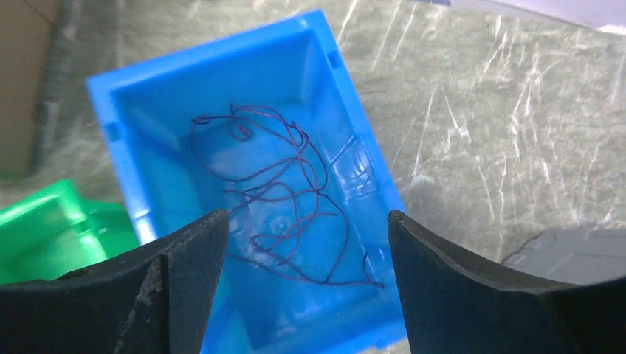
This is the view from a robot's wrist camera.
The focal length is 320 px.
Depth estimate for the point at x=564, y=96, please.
35.2 centimeters
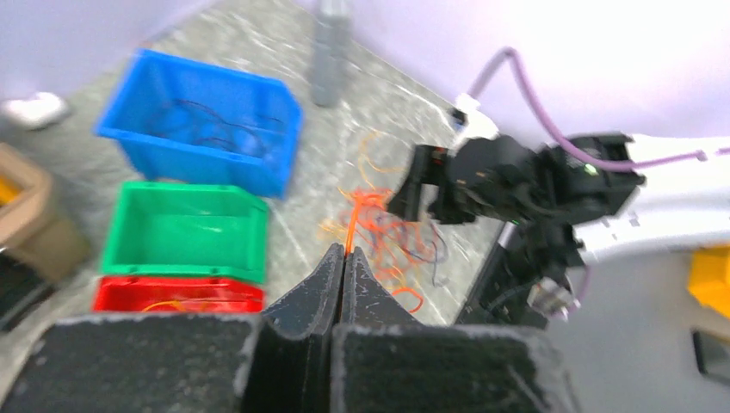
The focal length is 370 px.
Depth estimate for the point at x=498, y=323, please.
57.2 centimeters
